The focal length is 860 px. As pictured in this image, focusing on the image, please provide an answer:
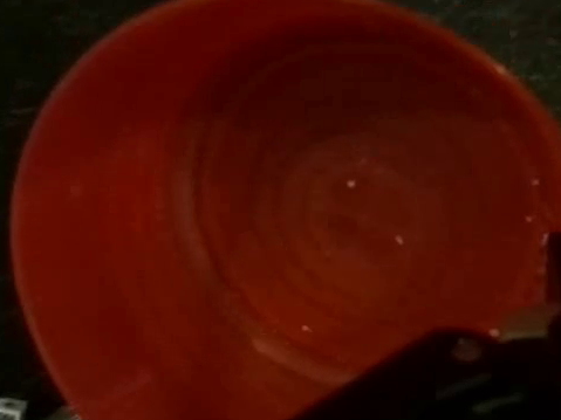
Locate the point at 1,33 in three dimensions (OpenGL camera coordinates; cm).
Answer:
(-15.3, 10.0, -52.0)

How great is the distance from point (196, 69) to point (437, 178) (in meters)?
0.060

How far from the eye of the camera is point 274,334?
0.716 ft

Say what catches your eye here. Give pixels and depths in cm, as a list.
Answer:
- red bowl [343, 197]: 20.9 cm

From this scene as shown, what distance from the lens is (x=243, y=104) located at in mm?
203

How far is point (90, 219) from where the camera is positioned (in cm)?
19.9

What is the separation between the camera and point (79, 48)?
523 mm

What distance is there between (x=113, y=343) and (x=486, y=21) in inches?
15.11

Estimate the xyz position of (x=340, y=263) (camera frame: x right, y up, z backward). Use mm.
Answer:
(15, -13, -214)

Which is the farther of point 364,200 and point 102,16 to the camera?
point 102,16

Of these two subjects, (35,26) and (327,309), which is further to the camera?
(35,26)

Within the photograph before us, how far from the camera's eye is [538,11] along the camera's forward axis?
51.5cm

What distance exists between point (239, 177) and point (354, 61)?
1.58 inches

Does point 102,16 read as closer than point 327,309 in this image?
No

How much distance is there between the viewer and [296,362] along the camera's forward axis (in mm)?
217

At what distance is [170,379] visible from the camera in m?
0.205

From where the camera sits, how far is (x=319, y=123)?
0.667 feet

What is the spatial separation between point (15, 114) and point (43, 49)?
0.040m
